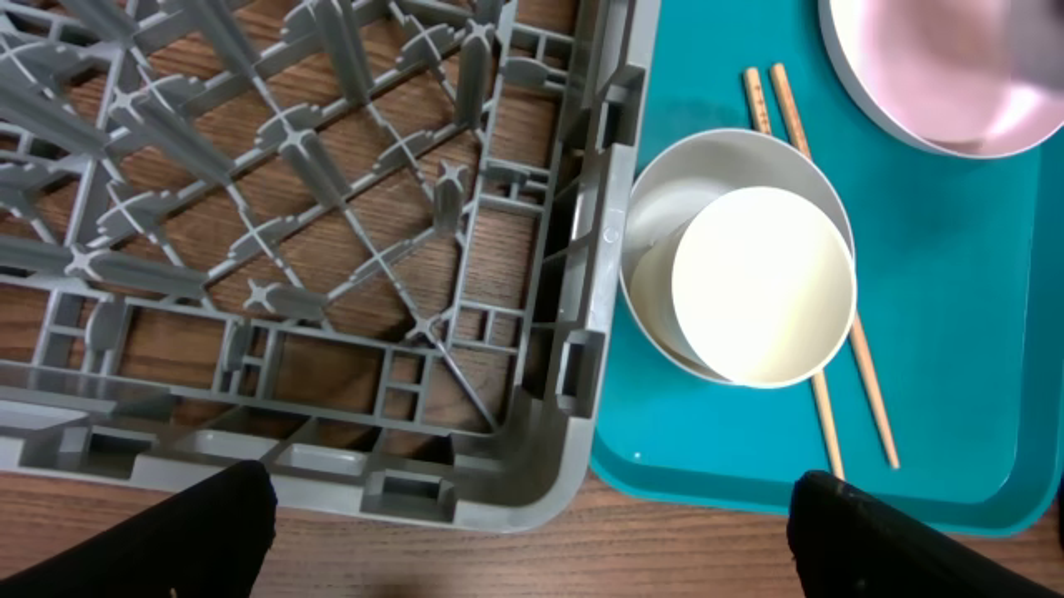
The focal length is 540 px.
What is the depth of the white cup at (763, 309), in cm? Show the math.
Real size ≈ 7.7 cm
Endpoints: (695, 216), (811, 374)
Size in pixels = √((811 − 695)² + (374 − 216)²) = 196 px
Distance from the camera = focal length × real size ÷ size in pixels = 540 × 7.7 ÷ 196 = 21.2 cm
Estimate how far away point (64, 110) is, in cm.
20.7
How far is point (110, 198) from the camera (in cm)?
24.4
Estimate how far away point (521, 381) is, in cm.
26.2
